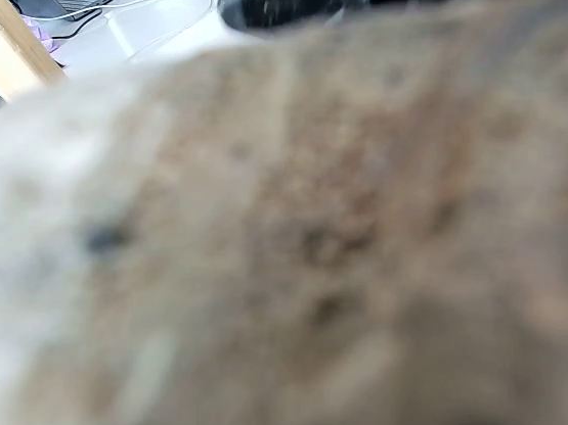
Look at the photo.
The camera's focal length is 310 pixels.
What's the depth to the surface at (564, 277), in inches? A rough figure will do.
2 inches

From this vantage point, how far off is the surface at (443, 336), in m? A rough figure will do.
0.04 metres

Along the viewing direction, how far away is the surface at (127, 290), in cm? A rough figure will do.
6 centimetres

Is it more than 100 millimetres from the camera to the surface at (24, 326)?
No

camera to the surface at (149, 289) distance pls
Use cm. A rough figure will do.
6 centimetres

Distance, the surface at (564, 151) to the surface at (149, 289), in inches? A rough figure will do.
4 inches

